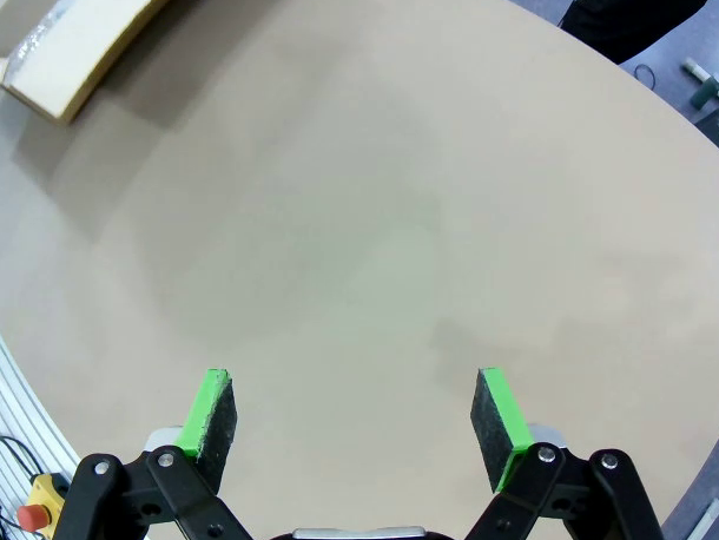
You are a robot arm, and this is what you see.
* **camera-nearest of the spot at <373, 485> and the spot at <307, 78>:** The spot at <373, 485>
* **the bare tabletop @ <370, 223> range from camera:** 12.4in
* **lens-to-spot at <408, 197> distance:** 12.4in
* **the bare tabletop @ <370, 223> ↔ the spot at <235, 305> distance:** 4.8in
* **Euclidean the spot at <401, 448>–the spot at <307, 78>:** 12.2in
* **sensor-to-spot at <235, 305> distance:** 12.5in
